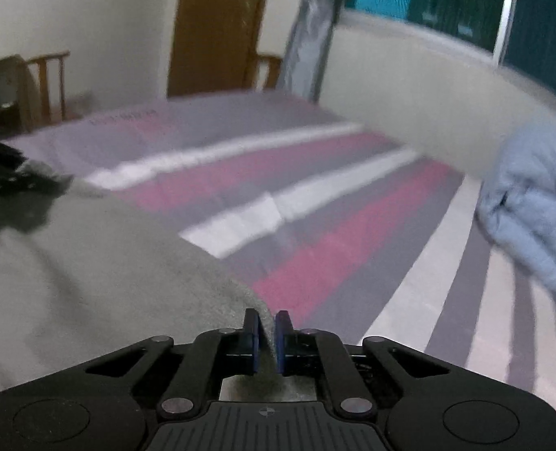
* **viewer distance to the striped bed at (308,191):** 16.9 inches.
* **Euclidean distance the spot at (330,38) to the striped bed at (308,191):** 48.4 inches.
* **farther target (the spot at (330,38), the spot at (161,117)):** The spot at (330,38).
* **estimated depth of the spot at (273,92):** 40.7 inches.
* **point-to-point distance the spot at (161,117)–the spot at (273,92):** 22.1 inches.
